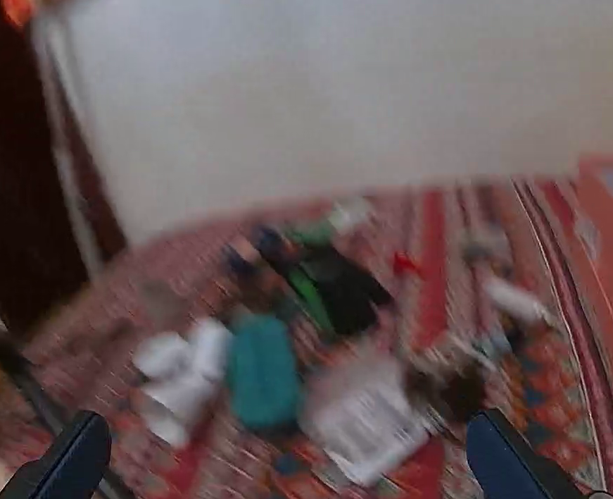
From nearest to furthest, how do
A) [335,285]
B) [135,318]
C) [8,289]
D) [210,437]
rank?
[210,437] → [335,285] → [135,318] → [8,289]

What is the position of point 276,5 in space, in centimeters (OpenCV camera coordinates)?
(-5.5, -49.0, 77.0)

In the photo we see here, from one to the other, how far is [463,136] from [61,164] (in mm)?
920

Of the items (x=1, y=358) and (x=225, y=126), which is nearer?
(x=1, y=358)

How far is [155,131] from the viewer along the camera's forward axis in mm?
960

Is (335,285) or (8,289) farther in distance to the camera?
(8,289)

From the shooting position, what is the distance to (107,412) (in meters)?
0.445

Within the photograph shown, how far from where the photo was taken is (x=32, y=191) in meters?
1.327

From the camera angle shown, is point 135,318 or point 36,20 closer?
point 135,318

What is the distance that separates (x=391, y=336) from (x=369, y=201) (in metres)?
0.406

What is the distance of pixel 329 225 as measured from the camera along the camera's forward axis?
2.410 feet

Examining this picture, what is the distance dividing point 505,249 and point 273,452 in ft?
1.259

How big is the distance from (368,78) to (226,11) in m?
0.325

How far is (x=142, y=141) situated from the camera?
3.220 ft

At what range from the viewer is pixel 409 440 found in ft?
1.073

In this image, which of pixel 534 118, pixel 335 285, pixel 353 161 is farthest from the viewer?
pixel 353 161

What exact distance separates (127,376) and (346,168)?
60.3cm

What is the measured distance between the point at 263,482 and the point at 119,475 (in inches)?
6.00

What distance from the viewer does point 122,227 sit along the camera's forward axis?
1120 millimetres

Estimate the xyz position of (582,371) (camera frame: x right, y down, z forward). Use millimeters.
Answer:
(265, 109, 339)

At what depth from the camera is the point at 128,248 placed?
3.775 ft

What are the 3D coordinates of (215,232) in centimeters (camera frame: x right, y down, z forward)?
(-18.6, -3.7, 87.9)

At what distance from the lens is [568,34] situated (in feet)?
2.119
